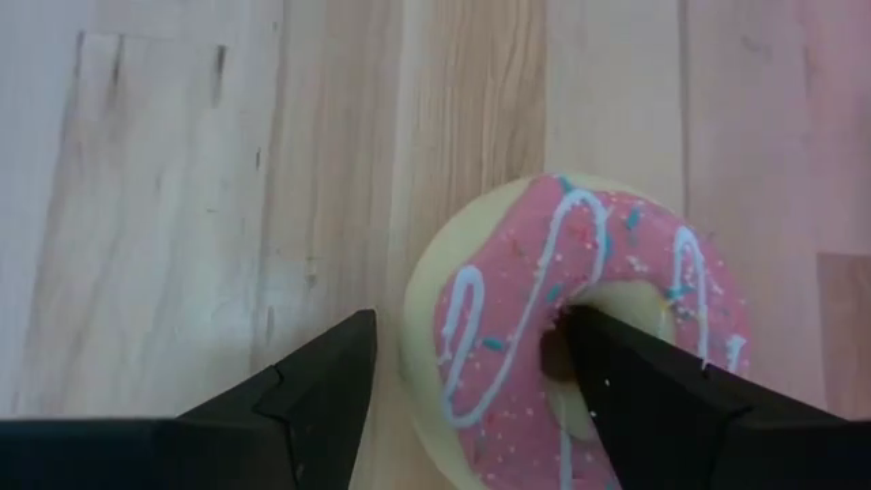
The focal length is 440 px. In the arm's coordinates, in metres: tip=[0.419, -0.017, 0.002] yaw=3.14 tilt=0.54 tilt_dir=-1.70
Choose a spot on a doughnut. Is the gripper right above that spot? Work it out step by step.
Doughnut: pixel (599, 259)
Spot straight below the gripper: (479, 326)
Gap right in the image: about 0.024 m
Gap up in the image: about 0.014 m
Image right, in the arm's axes = (cos(yaw), sin(yaw)) = (cos(3.14), sin(3.14)) = (-1.000, 0.002)
Image up, in the arm's axes = (-sin(yaw), cos(yaw)) = (-0.002, -1.000)
Move = gap right * image right + gap up * image up = 0.024 * (-1.000, 0.002) + 0.014 * (-0.002, -1.000) = (-0.024, -0.014) m
Target = tip + move = (0.419, -0.017) + (-0.024, -0.014) = (0.395, -0.031) m
Distance to move = sqrt((-0.024)^2 + (-0.014)^2) = 0.028 m
Lined up (within 0.02 m)? 0.028 >= 0.02, so no
